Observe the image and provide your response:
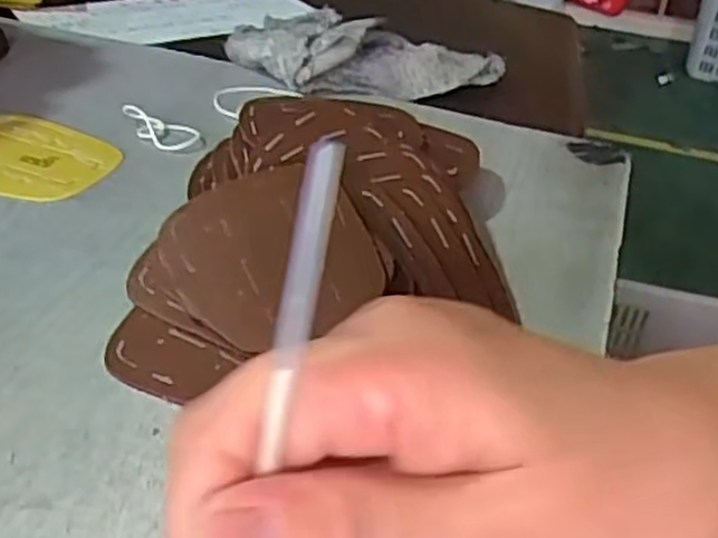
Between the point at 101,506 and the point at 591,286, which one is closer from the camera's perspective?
the point at 101,506

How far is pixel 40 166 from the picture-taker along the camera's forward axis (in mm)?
403

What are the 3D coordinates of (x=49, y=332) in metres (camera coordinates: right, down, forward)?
(-0.111, 0.023, 0.307)

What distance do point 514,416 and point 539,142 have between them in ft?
1.123

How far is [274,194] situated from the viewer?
1.102ft

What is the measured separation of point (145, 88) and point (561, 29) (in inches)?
17.15

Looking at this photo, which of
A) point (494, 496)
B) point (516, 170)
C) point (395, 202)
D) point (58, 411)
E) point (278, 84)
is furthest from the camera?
point (278, 84)

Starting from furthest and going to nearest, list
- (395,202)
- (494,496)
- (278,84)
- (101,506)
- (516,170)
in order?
(278,84) → (516,170) → (395,202) → (101,506) → (494,496)

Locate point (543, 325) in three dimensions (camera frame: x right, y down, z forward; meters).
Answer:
(0.074, 0.023, 0.343)

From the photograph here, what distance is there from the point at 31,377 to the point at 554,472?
19.3 cm

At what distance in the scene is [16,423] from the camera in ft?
0.880

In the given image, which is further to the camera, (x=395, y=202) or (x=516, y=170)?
(x=516, y=170)

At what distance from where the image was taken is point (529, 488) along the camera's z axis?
0.159m

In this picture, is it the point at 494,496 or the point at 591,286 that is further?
the point at 591,286

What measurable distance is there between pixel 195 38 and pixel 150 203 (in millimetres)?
228

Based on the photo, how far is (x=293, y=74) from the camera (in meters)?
0.493

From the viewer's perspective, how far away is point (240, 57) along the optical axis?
51.5 cm

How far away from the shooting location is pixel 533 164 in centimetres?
45.7

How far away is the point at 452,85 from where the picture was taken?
528 mm

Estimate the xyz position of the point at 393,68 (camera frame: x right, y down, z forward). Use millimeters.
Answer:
(21, -123, 526)

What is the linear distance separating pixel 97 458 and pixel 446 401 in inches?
5.60

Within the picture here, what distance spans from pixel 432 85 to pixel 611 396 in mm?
381

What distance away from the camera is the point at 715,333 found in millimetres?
1192
